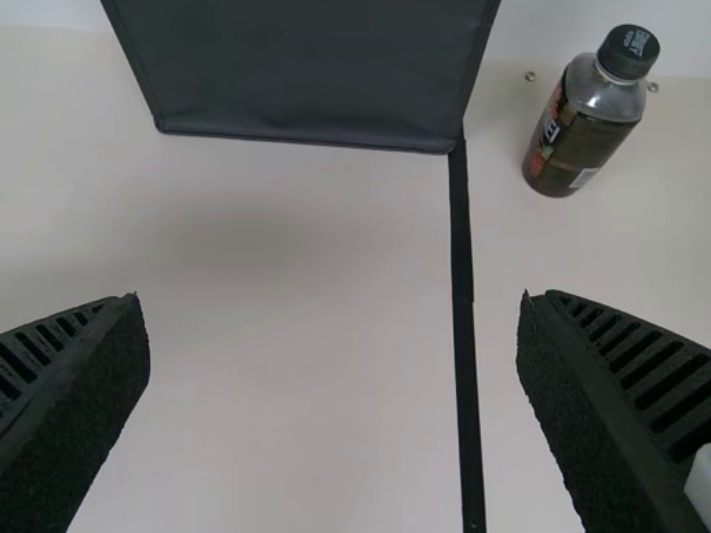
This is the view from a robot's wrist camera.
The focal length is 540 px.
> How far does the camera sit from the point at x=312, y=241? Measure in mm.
The depth is 491 millimetres.
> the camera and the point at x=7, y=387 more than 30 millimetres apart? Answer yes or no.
yes
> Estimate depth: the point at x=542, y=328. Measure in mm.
Its depth is about 100 millimetres.
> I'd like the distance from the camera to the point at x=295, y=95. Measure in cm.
I'd say 49.2 centimetres.
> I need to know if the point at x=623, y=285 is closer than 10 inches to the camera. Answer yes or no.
no
